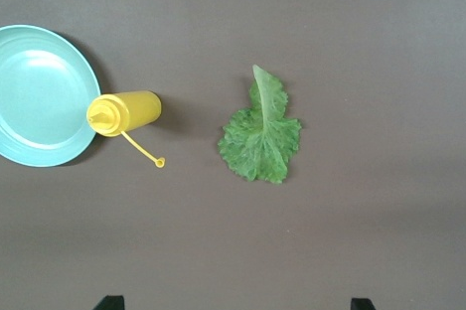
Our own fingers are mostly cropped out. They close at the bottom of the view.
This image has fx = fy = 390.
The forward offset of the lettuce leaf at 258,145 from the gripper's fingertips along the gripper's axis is 40.9 centimeters.
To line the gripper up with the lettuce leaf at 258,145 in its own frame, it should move 0.3 centimeters to the right and 4.5 centimeters up.
